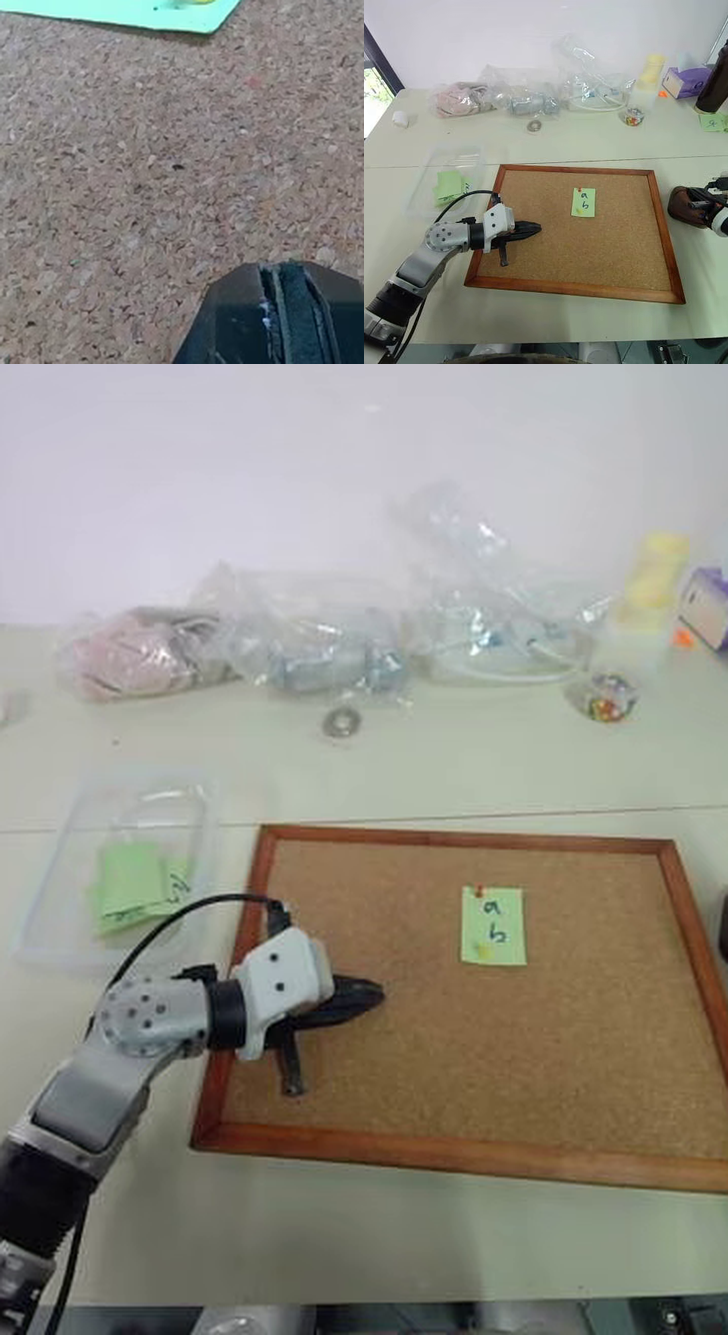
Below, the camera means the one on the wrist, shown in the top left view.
**Question:** Tell me which of the surface at x=15, y=64 and the surface at x=351, y=203 sits nearer to the lens. Reply in plain English.
**Answer:** The surface at x=351, y=203 is closer to the camera.

**Question:** What distance is the surface at x=173, y=209 from the camera at (centimeters)? Reply in plain English.
**Answer:** Roughly 12.6cm.

**Question:** What's the camera's distance to the surface at x=245, y=358 (centimeters)? Reply in plain English.
**Answer:** Estimated at 6.9cm.

**Question:** The surface at x=167, y=191 — depth (centimeters)? Reply in plain English.
**Answer:** About 13.0cm from the camera.

**Question:** distance camera the surface at x=2, y=115
(Unit: centimeters) Reply in plain English.
**Answer:** It's about 15.4cm away.

**Question:** Distance of the surface at x=207, y=144 from the lens (centimeters)? Reply in plain English.
**Answer:** Somewhere near 13.7cm.

